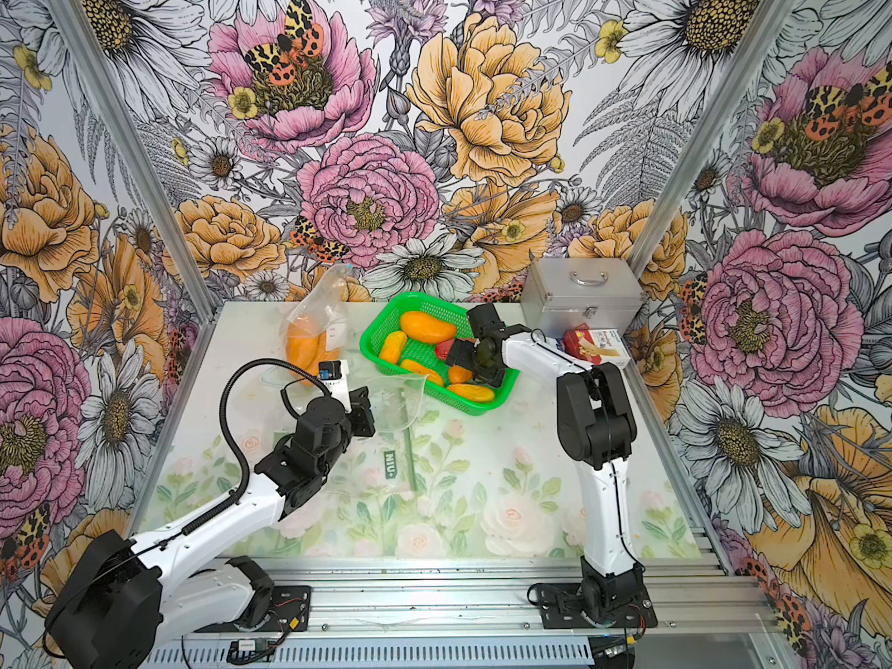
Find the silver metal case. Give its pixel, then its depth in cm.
(603, 293), 107.7 cm
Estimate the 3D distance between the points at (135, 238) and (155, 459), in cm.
50.8
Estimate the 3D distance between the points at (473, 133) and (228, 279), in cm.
75.2
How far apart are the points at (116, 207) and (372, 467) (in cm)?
76.2
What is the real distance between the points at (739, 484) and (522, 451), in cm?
40.5
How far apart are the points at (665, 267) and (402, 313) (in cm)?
66.2
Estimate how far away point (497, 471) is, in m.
0.93
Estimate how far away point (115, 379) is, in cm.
86.5
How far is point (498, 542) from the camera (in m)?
0.83
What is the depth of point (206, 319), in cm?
126.6
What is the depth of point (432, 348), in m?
1.13
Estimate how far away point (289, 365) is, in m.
0.67
